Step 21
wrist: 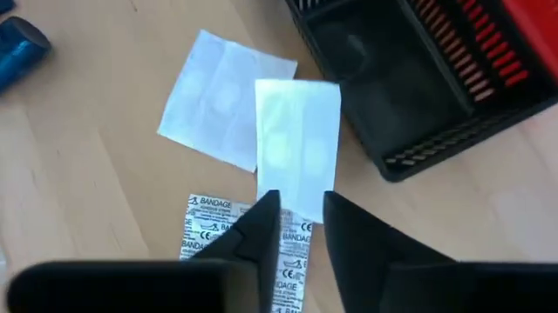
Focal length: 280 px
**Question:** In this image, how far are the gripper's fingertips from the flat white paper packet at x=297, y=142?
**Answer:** ~67 mm

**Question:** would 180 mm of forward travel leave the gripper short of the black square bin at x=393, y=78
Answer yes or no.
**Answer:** No

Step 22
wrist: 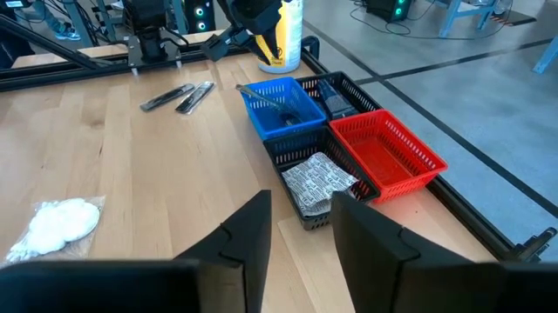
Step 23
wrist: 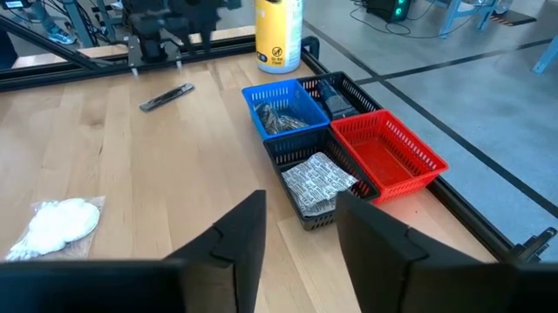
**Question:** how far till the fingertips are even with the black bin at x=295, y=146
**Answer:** ~341 mm

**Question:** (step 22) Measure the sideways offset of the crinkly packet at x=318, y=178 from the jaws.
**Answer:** Right: 50 mm

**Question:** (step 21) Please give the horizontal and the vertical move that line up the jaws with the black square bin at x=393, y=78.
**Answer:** Right: 77 mm, then up: 35 mm

